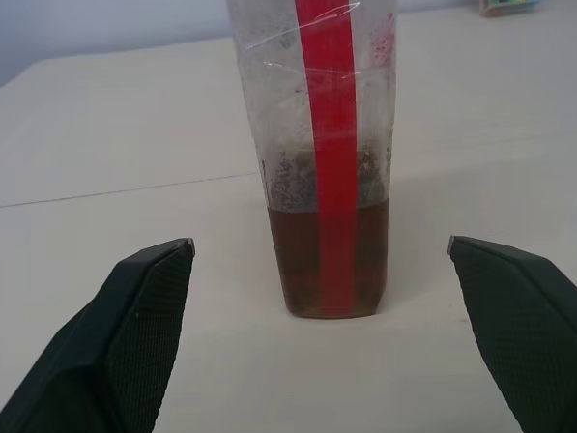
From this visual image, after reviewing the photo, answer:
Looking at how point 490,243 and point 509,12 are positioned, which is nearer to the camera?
point 490,243

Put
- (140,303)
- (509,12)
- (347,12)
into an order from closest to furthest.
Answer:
(140,303), (347,12), (509,12)

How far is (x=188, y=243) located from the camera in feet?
0.33

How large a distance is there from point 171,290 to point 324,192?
0.07m

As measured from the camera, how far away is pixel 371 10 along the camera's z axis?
0.345 feet

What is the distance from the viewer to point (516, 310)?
7.2 centimetres

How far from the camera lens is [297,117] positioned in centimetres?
12.1

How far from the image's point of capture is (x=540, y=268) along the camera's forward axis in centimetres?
7.2

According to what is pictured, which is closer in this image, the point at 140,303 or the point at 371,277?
the point at 140,303

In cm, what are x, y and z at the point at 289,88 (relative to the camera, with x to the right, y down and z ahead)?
(0.0, -3.9, 11.7)

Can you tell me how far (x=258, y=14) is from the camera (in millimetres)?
109

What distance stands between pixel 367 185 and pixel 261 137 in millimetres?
40

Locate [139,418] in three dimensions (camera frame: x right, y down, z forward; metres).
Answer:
(-0.026, 0.035, 0.066)

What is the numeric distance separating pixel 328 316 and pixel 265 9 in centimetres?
11.6

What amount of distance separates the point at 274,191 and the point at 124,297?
7.7 centimetres

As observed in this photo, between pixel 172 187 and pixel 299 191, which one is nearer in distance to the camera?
pixel 299 191

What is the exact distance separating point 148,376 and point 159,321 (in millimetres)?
11

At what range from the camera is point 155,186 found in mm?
265

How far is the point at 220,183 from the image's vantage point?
0.842 feet

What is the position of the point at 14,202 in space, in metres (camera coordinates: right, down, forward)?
(-0.197, -0.010, 0.275)

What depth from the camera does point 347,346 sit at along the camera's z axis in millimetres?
150

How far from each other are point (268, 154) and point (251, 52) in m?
0.03

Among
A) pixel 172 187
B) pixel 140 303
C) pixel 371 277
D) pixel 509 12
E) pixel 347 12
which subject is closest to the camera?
pixel 140 303
